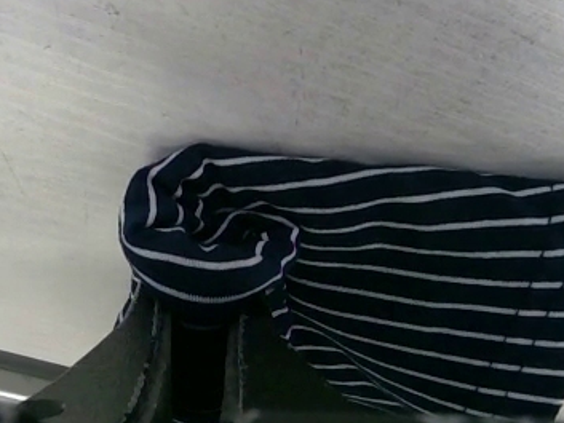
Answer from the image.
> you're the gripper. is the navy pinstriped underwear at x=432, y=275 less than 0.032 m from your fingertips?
No
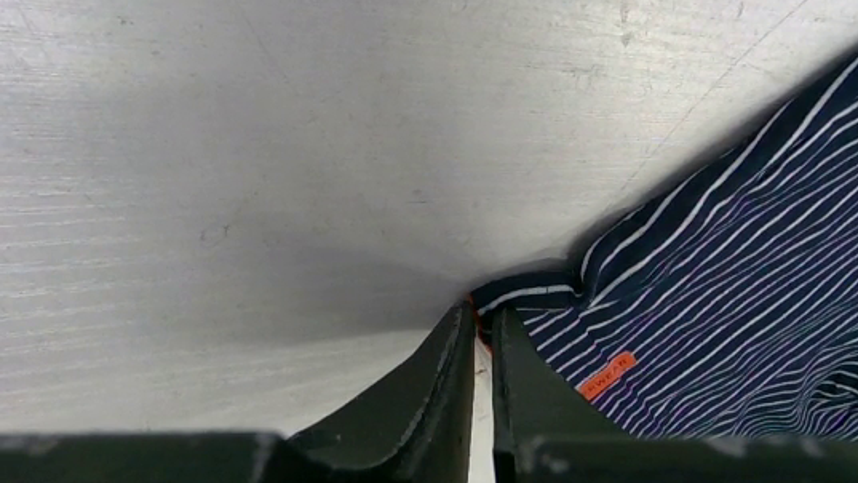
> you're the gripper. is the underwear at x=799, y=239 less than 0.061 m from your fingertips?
No
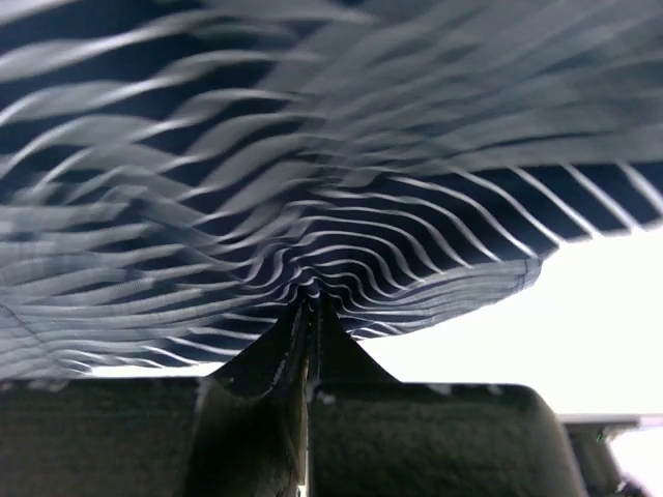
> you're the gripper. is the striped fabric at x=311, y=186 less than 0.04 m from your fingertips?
No
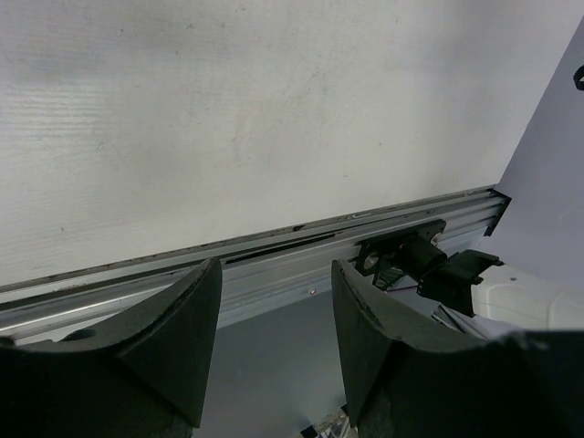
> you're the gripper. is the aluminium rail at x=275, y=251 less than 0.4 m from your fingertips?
Yes
